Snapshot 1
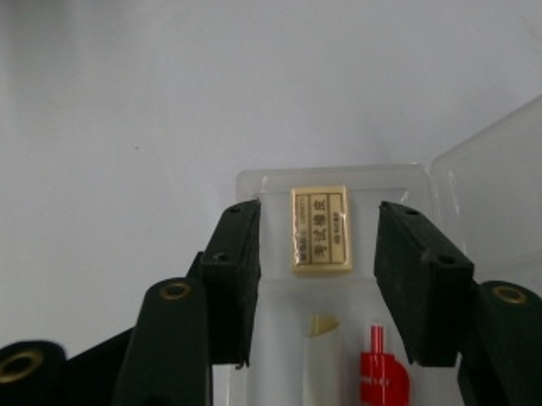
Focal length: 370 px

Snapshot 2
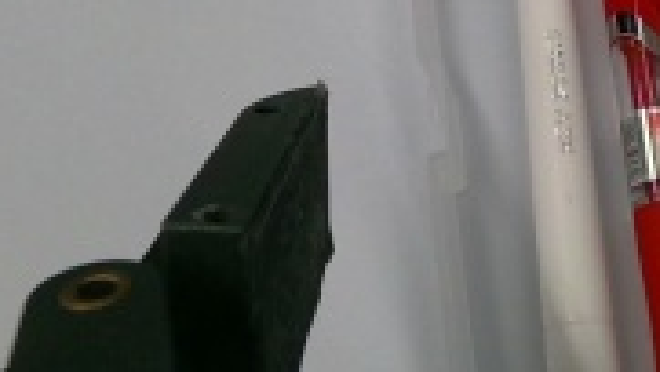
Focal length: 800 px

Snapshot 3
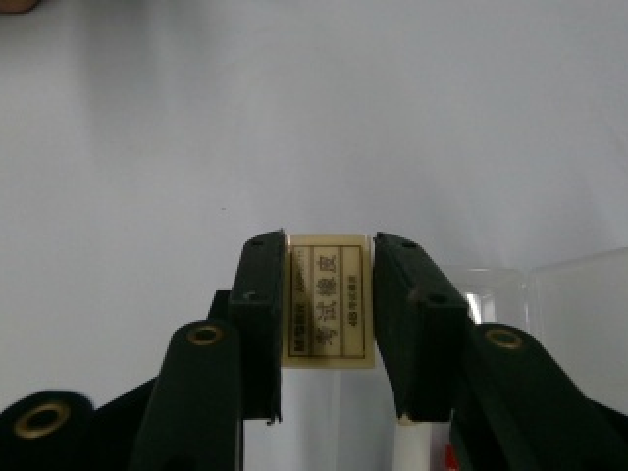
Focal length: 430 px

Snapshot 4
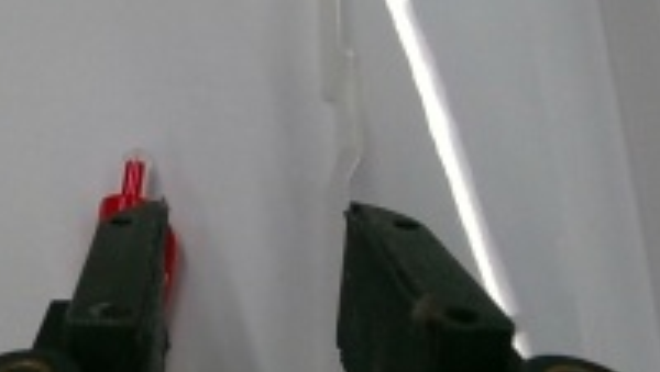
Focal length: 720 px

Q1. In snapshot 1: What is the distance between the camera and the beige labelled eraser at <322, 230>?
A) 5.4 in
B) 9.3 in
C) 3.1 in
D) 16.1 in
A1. A

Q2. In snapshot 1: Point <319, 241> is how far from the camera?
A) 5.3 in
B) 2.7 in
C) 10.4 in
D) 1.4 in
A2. A

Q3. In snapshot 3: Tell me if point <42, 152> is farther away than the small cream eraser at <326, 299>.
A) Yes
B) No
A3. A

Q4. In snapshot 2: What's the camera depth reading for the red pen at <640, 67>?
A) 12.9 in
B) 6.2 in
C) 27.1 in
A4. B

